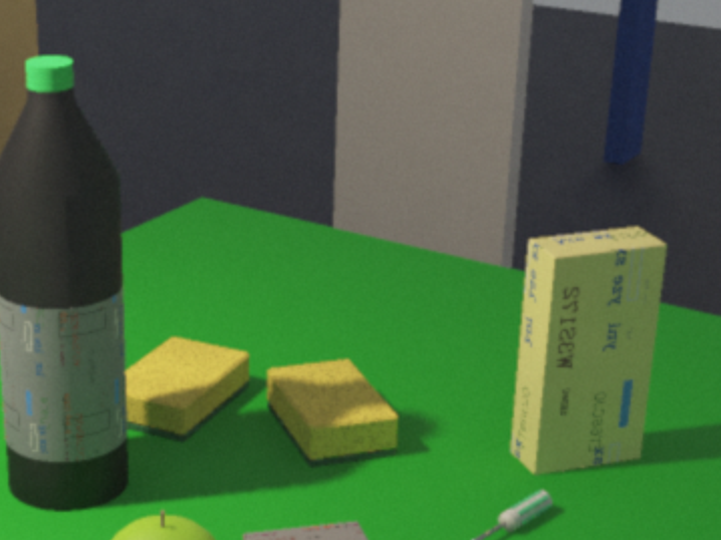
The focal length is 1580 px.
[request] What's the camera's distance to the sponge at (332, 412), in metres?
[reply] Maybe 1.18 m.
[request] What depth does the camera see the spot at pixel (37, 241) at, in metres?
[reply] Maybe 1.02 m.
[request] the spot at pixel (83, 314) or the spot at pixel (155, 296) nearer to camera
[reply] The spot at pixel (83, 314) is in front.
[request] What is the true 3D distance from the spot at pixel (338, 239) to the spot at pixel (390, 243), in metres?
[reply] About 0.05 m.
[request] Is the spot at pixel (390, 243) in excess of 1 m from the lens? Return a boolean.
[reply] true
[request] Camera-wise, the spot at pixel (501, 372) or the spot at pixel (338, 239), which is closer?
[reply] The spot at pixel (501, 372) is the nearer one.
